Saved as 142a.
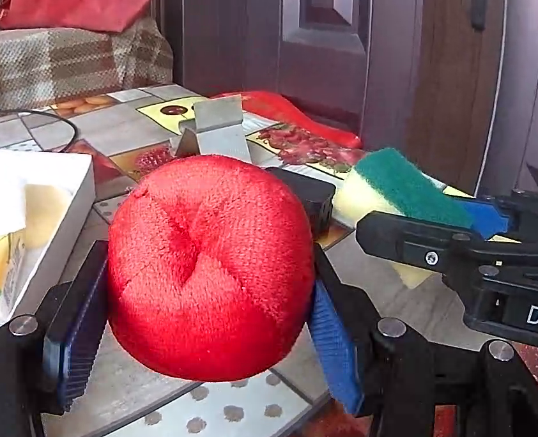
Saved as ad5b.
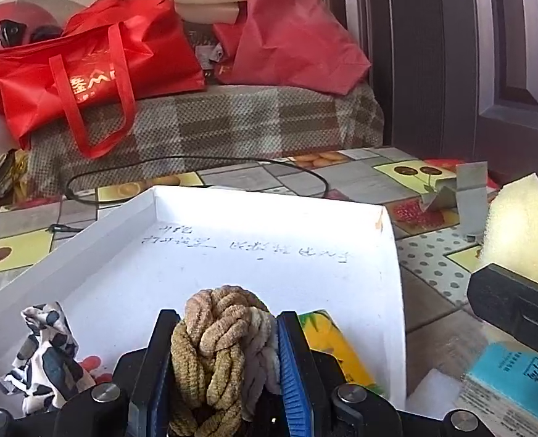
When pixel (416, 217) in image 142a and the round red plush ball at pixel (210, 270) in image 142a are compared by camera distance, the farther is pixel (416, 217) in image 142a.
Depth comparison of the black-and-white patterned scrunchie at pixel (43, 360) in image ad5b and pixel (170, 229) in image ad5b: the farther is pixel (170, 229) in image ad5b.
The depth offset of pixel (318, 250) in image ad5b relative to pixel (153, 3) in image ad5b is -260 mm.
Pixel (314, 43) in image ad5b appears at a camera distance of 691 mm.
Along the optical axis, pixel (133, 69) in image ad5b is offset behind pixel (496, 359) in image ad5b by 429 mm.
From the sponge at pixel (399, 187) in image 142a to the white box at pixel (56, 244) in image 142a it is 196 mm.
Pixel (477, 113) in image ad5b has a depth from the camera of 782 mm.
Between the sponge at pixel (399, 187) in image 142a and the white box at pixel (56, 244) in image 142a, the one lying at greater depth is the white box.
